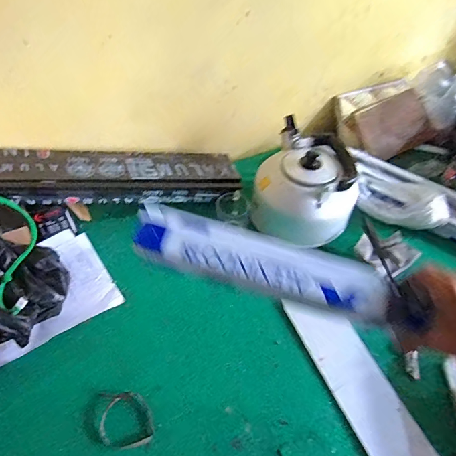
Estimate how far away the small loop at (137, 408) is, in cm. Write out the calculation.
Edges: (125, 391), (125, 449)
True span ~ 10.2 cm
Apparent span = 449 - 391 = 58 px
Focal length ~ 370 px
Depth = focal length * true span / apparent span = 370 * 10.2 / 58 = 65.1 cm
